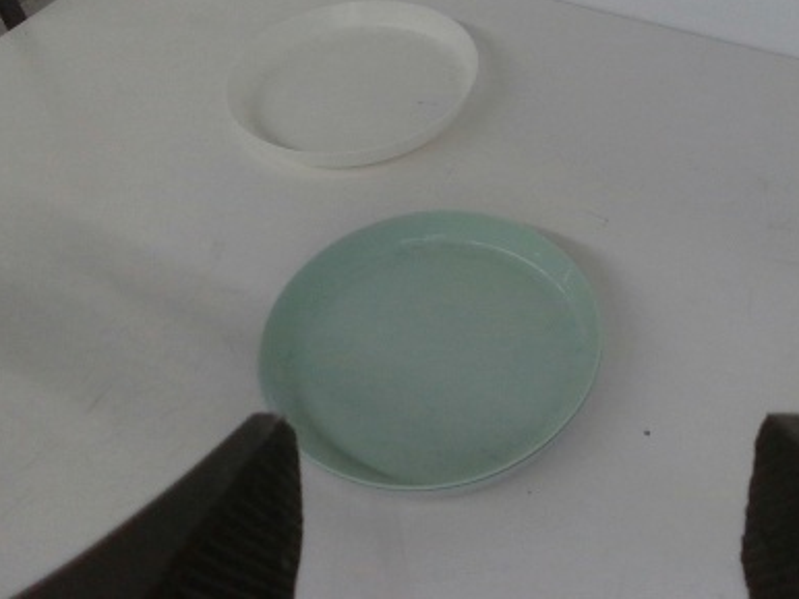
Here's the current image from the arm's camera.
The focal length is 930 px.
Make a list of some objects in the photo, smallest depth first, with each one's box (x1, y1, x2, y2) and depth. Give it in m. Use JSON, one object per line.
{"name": "green plate", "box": [259, 211, 600, 489], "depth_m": 0.512}
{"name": "white plate", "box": [228, 0, 478, 168], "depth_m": 0.683}

